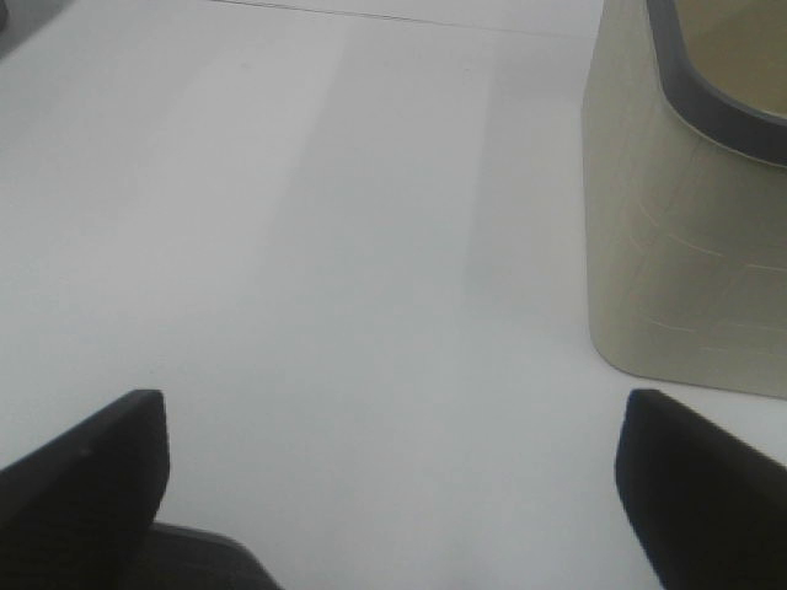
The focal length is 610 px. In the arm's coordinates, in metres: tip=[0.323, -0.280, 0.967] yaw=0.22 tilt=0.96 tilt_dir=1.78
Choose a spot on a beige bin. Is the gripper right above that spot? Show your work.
Beige bin: pixel (689, 209)
Where the gripper would land: below the image
Offset right in the image ≈ 0.143 m
Offset up in the image ≈ 0.144 m
Image right, in the arm's axes = (cos(yaw), sin(yaw)) = (cos(0.22), sin(0.22)) = (0.976, 0.218)
Image up, in the arm's axes = (-sin(yaw), cos(yaw)) = (-0.218, 0.976)
Move = offset right × image right + offset up × image up = 0.143 × (0.976, 0.218) + 0.144 × (-0.218, 0.976) = (0.108, 0.172) m
Goal = tip + move = (0.323, -0.280) + (0.108, 0.172) = (0.431, -0.108) m
Distance to move = √(0.108² + 0.172²) = 0.203 m
Lined up (within 0.02 m)? 0.203 ≥ 0.02, so no
